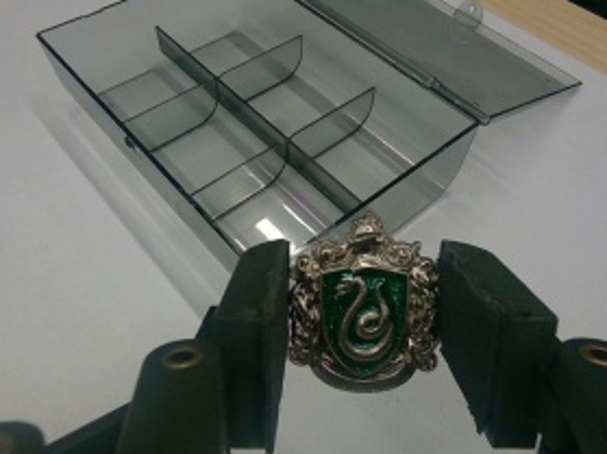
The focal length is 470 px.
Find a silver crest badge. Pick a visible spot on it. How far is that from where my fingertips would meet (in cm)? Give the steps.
Where the fingertips would meet: at (360, 279), depth ≈ 11.2 cm
Silver crest badge: at (364, 289), depth ≈ 8.5 cm
Ahead = object depth - fingertip depth = 8.5 - 11.2 = -2.7 cm
Right of the fingertips ≈ -0.1 cm
Down from the fingertips ≈ 0.0 cm
Distance = √(ahead² + right² + down²) = √((-2.7)² + (-0.1)² + 0.0²) = 2.7 cm
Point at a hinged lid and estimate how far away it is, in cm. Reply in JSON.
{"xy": [431, 40], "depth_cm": 30.8}
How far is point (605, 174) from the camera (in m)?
0.25
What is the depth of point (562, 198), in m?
0.24
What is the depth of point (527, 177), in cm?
24.8
